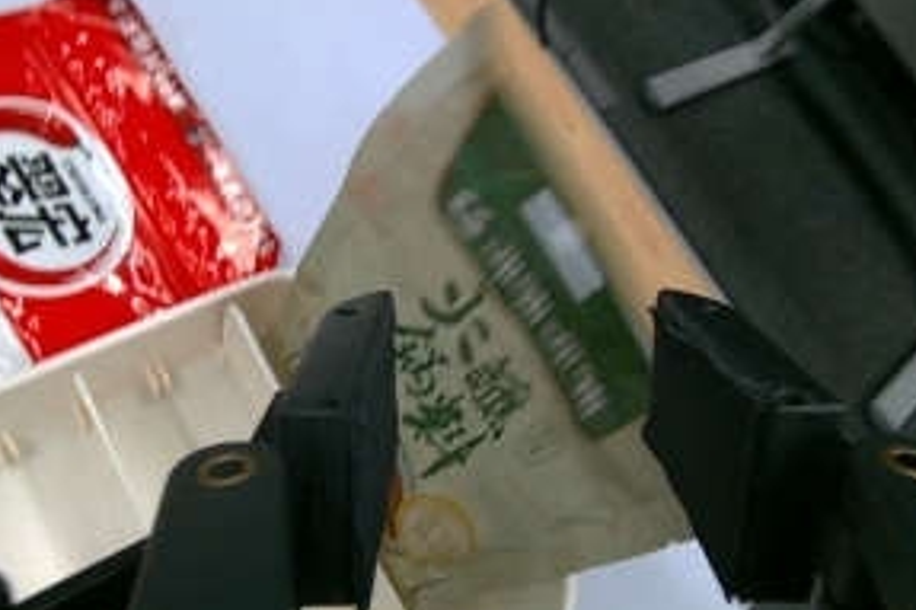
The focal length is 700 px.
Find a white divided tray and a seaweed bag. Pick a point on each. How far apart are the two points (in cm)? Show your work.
White divided tray: at (7, 483), depth ≈ 22.6 cm
Seaweed bag: at (534, 499), depth ≈ 18.3 cm
Offset in the image plane ≈ 16.8 cm
Depth offset = 22.6 - 18.3 = 4.3 cm
Total distance = sqrt(offset in the image plane^2 + depth offset^2) = sqrt(16.8^2 + 4.3^2) = 17.3 cm
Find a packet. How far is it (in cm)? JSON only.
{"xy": [20, 202], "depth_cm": 25.7}
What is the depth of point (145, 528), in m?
0.235
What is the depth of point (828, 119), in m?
1.652
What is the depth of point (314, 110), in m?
0.328
